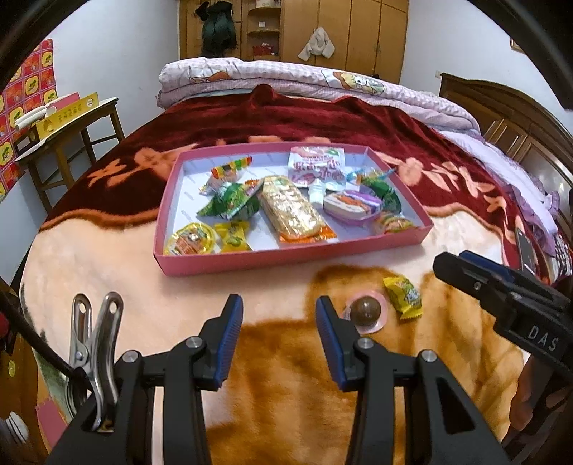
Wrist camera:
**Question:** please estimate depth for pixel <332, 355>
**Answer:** The camera is 8.0 centimeters from pixel <332, 355>.

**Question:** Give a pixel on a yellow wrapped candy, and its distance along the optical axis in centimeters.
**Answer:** <403, 297>, 16.1 centimeters

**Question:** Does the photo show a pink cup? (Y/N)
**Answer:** N

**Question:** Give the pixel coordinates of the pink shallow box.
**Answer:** <286, 256>

